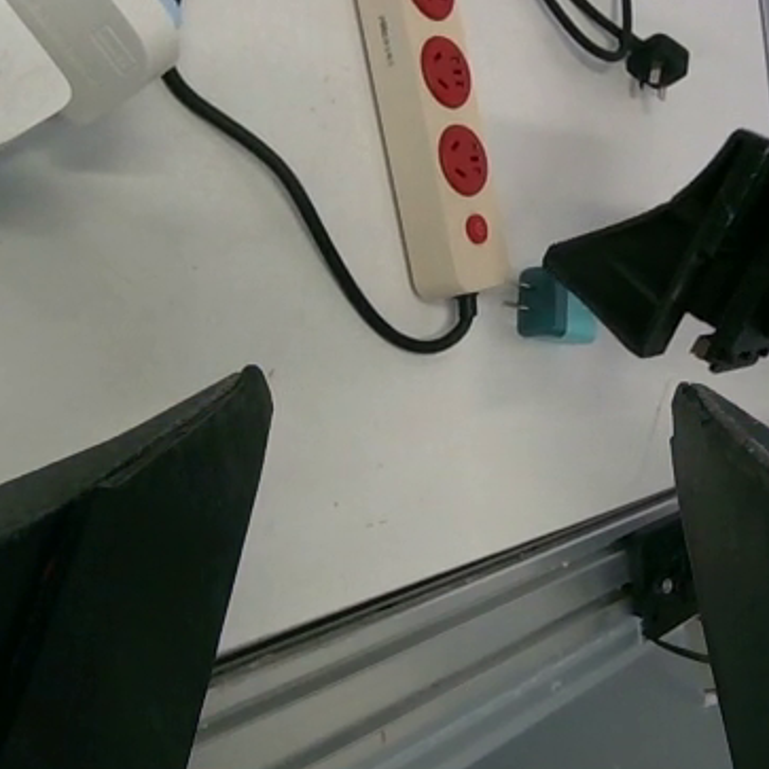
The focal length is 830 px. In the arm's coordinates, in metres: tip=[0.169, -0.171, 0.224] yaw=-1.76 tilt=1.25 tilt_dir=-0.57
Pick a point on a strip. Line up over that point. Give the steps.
Strip: pixel (422, 62)
Where the gripper would land: (32, 421)
Gap right in the picture: about 0.142 m
Gap up in the picture: about 0.179 m
Picture right, in the arm's axes = (cos(yaw), sin(yaw)) = (cos(-1.76), sin(-1.76)) = (-0.188, -0.982)
Picture up, in the arm's axes = (-sin(yaw), cos(yaw)) = (0.982, -0.188)
Move = gap right * picture right + gap up * picture up = 0.142 * (-0.188, -0.982) + 0.179 * (0.982, -0.188) = (0.149, -0.173) m
Target = tip + move = (0.169, -0.171) + (0.149, -0.173) = (0.318, -0.344) m
Length of the move = sqrt(0.149^2 + (-0.173)^2) = 0.228 m
Lined up before the move (within 0.02 m)? 0.228 >= 0.02, so no
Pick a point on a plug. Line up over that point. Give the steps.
Plug: pixel (551, 308)
Where the gripper would land: (32, 421)
Gap right in the picture: about 0.256 m
Gap up in the picture: about 0.076 m
Picture right, in the arm's axes = (cos(yaw), sin(yaw)) = (cos(-1.76), sin(-1.76)) = (-0.188, -0.982)
Picture up, in the arm's axes = (-sin(yaw), cos(yaw)) = (0.982, -0.188)
Move = gap right * picture right + gap up * picture up = 0.256 * (-0.188, -0.982) + 0.076 * (0.982, -0.188) = (0.027, -0.266) m
Target = tip + move = (0.169, -0.171) + (0.027, -0.266) = (0.196, -0.437) m
Length of the move = sqrt(0.027^2 + (-0.266)^2) = 0.267 m
Lined up before the move (within 0.02 m)? 0.267 >= 0.02, so no
